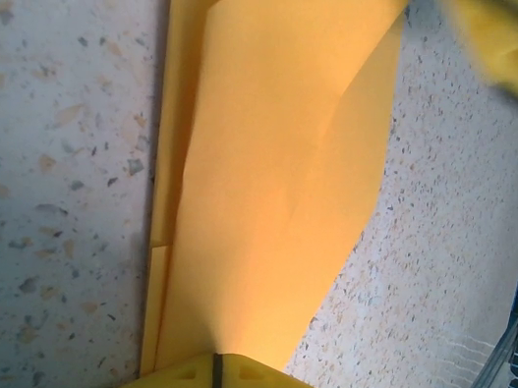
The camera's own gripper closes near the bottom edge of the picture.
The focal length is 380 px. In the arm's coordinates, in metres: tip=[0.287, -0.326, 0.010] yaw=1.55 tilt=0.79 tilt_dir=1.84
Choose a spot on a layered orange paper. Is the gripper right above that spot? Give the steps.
Layered orange paper: pixel (280, 85)
Where the gripper would land: (208, 370)
Gap right in the picture ≈ 0.019 m
Gap up in the picture ≈ 0.067 m
Picture right, in the arm's axes = (cos(yaw), sin(yaw)) = (cos(1.55), sin(1.55)) = (0.021, 1.000)
Picture up, in the arm's axes = (-sin(yaw), cos(yaw)) = (-1.000, 0.021)
Move = gap right × picture right + gap up × picture up = 0.019 × (0.021, 1.000) + 0.067 × (-1.000, 0.021) = (-0.067, 0.020) m
Goal = tip + move = (0.287, -0.326) + (-0.067, 0.020) = (0.220, -0.306) m
Distance to move = √((-0.067)² + 0.020²) = 0.070 m
Lined up (within 0.02 m)? 0.070 ≥ 0.02, so no
